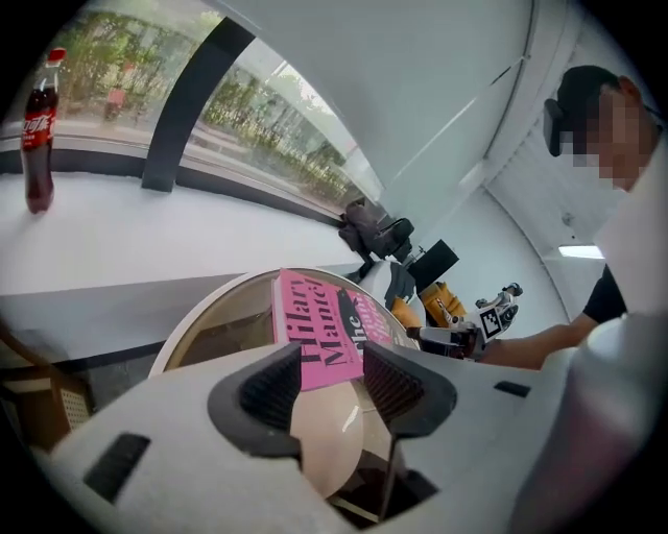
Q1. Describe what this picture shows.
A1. A gripper with black jaws points toward a pink book on a round table, while a person in a cap stands on the right and a drink bottle sits by the window on the left.

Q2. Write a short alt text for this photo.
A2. A wide-angle gripper view of a round table by a window in a bright room, with a person in a dark cap at the right.

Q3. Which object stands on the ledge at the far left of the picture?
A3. It is a bottle of cola with a red cap and a red label.

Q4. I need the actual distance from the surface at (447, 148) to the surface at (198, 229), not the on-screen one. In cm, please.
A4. about 139.4 centimeters

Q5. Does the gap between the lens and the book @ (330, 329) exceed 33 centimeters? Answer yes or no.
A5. no

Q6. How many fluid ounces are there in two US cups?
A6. Two US cups contain 16 US fluid ounces.

